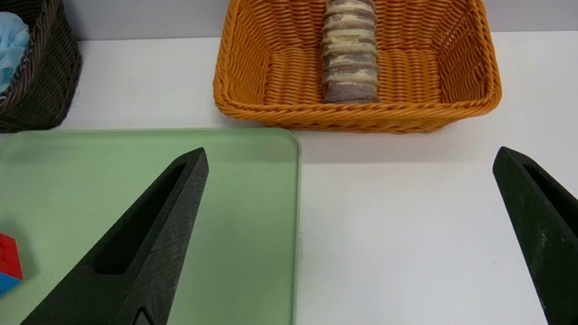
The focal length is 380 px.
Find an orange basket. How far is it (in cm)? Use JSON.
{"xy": [439, 76], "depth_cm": 47.9}
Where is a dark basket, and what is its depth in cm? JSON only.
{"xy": [28, 107], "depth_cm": 42.4}
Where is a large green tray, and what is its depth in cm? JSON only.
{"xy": [65, 180], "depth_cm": 45.0}
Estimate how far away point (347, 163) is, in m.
0.448
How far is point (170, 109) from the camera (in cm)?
49.4
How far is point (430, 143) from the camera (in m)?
0.454
